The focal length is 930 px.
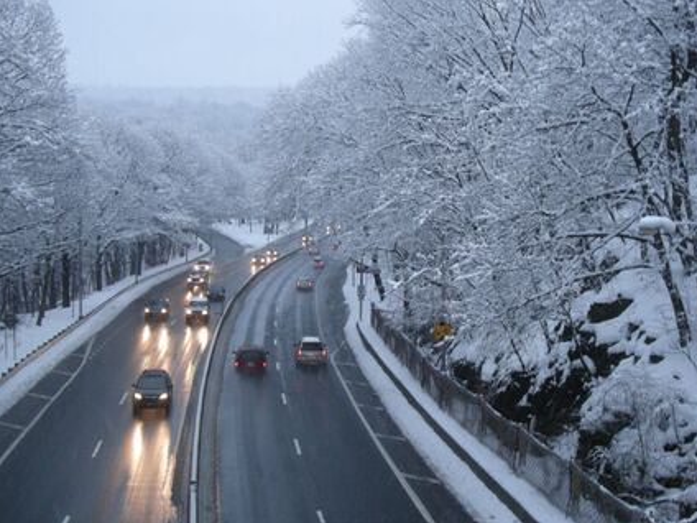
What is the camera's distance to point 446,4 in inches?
1516

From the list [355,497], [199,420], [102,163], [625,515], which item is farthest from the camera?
[102,163]

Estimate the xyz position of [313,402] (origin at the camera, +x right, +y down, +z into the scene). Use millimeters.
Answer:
(-1297, 5200, 34276)

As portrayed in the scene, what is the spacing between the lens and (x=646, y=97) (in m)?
24.5

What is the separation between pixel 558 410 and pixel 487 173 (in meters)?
7.72

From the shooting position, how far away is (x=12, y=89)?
36.8 m

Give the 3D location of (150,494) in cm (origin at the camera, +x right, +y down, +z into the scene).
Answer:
(-481, 567, 2278)

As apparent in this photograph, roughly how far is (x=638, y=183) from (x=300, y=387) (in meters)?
18.9

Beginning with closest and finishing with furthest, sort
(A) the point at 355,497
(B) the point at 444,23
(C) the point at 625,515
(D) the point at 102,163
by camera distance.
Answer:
(C) the point at 625,515 < (A) the point at 355,497 < (B) the point at 444,23 < (D) the point at 102,163

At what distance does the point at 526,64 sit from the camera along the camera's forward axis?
33.8m

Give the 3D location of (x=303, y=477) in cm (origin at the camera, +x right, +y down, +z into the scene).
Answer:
(-118, 568, 2428)

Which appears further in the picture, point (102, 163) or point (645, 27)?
point (102, 163)

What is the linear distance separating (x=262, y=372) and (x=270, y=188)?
41124 millimetres

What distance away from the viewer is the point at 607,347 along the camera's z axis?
2764 centimetres

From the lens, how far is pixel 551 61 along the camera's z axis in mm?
23998

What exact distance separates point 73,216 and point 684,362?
45.5 m

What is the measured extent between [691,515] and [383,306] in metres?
37.3

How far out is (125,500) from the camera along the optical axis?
22229 millimetres

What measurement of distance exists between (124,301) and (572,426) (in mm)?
46023

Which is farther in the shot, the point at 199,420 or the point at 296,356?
the point at 296,356

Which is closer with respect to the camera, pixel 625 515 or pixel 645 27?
pixel 625 515

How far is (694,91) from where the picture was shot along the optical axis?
73.0ft

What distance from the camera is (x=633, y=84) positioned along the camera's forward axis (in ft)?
75.7
